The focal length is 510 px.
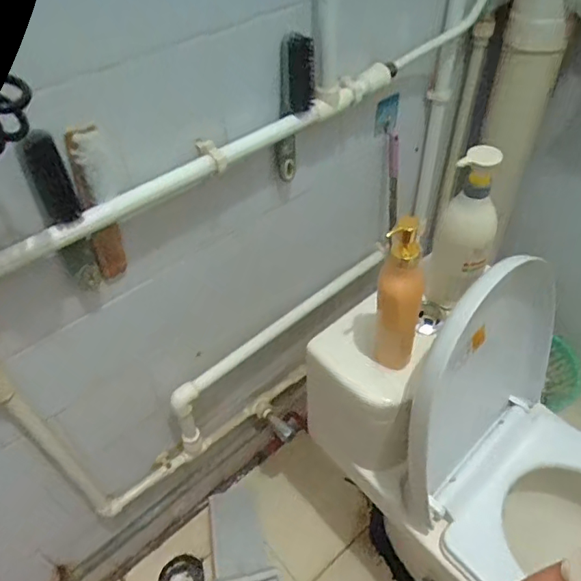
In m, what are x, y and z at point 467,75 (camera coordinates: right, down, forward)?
(0.395, -0.478, 1.128)

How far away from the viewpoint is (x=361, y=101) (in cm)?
81.6

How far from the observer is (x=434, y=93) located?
97.2 cm

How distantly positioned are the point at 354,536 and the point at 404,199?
824 mm

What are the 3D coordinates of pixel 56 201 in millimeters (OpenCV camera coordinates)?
(-260, -99, 564)

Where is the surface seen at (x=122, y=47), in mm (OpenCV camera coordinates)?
(-283, -409, 854)

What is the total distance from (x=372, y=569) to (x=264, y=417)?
441 mm

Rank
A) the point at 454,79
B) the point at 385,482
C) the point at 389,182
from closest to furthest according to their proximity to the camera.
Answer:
the point at 385,482
the point at 389,182
the point at 454,79

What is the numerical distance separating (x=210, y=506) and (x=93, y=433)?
0.48 meters

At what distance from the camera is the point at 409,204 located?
128.1 cm

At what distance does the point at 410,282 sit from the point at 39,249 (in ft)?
1.43

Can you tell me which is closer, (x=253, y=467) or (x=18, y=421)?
(x=18, y=421)

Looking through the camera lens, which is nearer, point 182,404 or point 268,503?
point 182,404

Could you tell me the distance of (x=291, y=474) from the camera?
1.30 m

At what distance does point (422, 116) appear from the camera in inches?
39.19

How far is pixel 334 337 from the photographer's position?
81.2 centimetres

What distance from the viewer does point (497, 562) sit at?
77.6 centimetres

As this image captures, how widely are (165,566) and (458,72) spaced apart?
131.1 centimetres

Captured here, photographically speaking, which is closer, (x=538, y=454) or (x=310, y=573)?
(x=538, y=454)

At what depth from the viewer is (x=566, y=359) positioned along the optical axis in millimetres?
1260

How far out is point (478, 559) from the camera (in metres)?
0.78

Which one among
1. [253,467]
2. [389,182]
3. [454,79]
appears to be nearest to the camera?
[389,182]

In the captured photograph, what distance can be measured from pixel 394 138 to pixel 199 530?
3.284 ft
